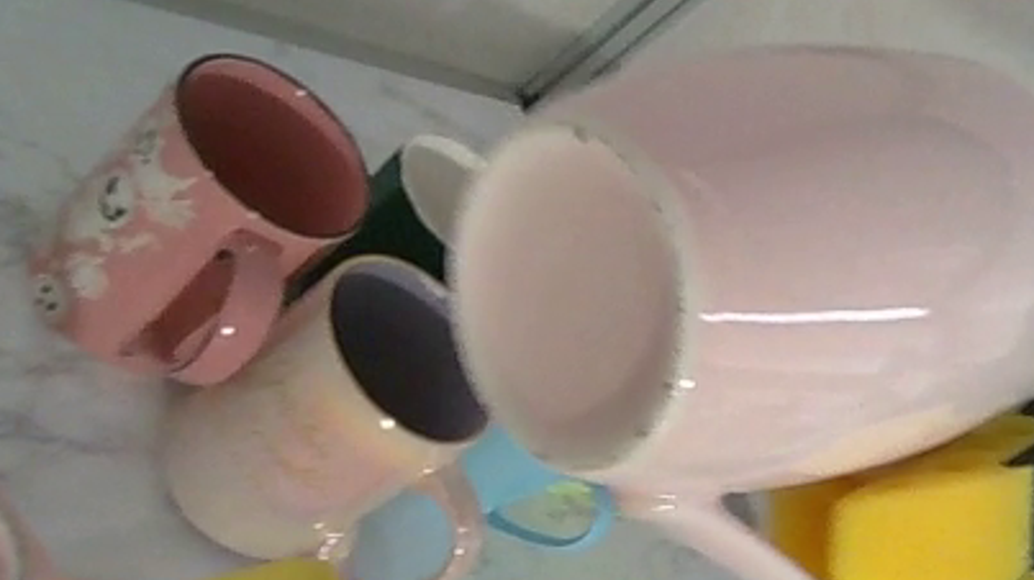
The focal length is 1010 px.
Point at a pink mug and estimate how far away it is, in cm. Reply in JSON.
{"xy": [173, 252], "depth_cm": 37.1}
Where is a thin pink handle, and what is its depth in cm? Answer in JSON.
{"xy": [742, 560], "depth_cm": 17.9}
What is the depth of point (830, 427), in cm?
15.2
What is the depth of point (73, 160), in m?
0.459
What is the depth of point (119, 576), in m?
0.374
